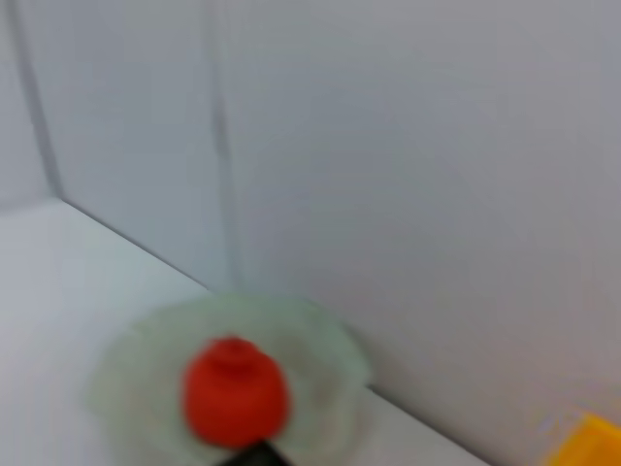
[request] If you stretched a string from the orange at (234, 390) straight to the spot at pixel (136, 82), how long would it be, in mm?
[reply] 319 millimetres
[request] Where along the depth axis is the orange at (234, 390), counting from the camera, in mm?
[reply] 441 millimetres
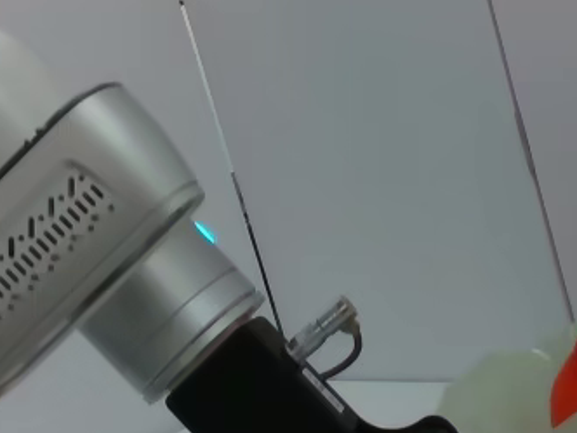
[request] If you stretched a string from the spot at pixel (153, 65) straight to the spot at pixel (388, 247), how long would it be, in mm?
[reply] 311 millimetres
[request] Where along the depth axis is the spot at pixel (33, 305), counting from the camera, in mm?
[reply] 335 millimetres
